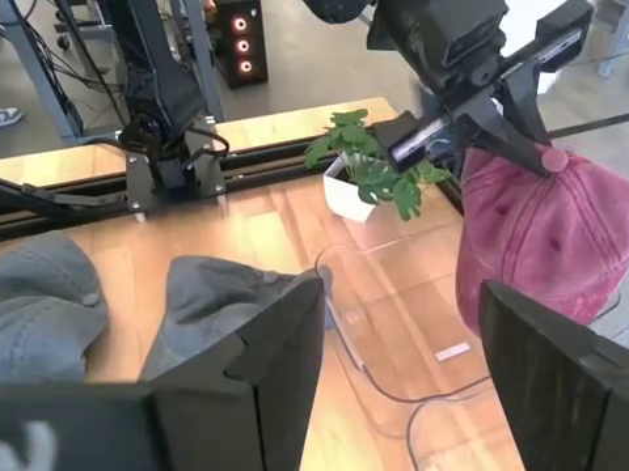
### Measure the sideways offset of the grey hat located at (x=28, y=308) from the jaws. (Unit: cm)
33.0cm left, roughly.

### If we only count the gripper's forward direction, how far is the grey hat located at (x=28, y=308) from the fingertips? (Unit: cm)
25.0cm along the approach axis.

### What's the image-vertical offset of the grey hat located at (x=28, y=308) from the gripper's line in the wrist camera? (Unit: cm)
Just 14.8cm down.

